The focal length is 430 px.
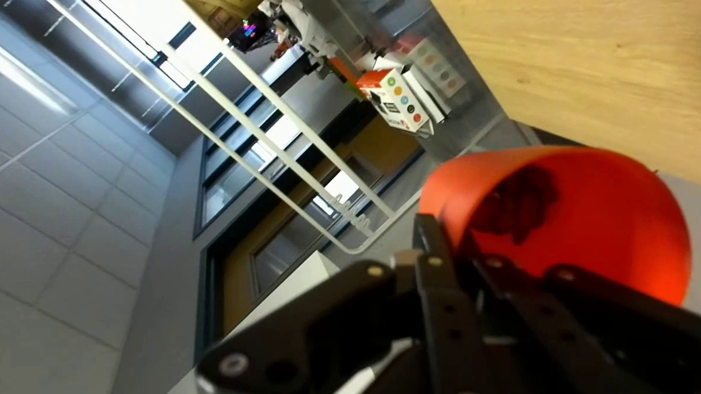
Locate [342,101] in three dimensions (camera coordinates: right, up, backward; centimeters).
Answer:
(-7.8, 94.8, -429.3)

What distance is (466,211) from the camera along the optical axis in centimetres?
14.5

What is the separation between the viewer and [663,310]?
4.07 inches

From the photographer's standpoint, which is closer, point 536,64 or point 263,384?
point 263,384

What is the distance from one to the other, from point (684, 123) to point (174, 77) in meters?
4.885

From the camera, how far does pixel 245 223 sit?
398.6 cm

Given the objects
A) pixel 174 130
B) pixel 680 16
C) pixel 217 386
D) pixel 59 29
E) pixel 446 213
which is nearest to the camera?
pixel 217 386

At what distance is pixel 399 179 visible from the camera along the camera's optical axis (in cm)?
345.9

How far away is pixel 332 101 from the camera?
429.7 cm

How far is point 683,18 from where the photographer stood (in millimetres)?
346

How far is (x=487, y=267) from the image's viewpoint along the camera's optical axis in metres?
0.124

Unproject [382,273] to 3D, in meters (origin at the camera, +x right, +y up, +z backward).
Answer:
(0.009, -0.021, -0.118)

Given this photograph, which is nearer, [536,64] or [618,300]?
[618,300]

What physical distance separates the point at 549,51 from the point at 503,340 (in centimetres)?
52.1

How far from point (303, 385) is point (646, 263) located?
0.153m

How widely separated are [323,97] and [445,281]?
4313mm

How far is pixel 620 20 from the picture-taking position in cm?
39.9
